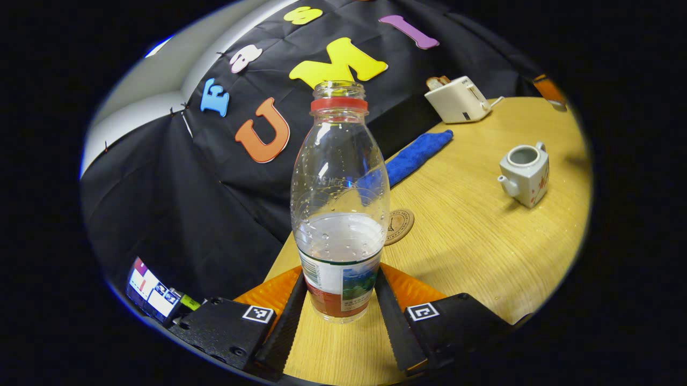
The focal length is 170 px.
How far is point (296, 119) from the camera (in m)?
0.609
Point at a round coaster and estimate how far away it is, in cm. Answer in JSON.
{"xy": [401, 215], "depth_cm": 31.0}
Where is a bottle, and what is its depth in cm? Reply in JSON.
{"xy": [340, 180], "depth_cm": 8.3}
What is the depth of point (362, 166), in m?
0.086
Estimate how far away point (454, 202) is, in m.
0.243
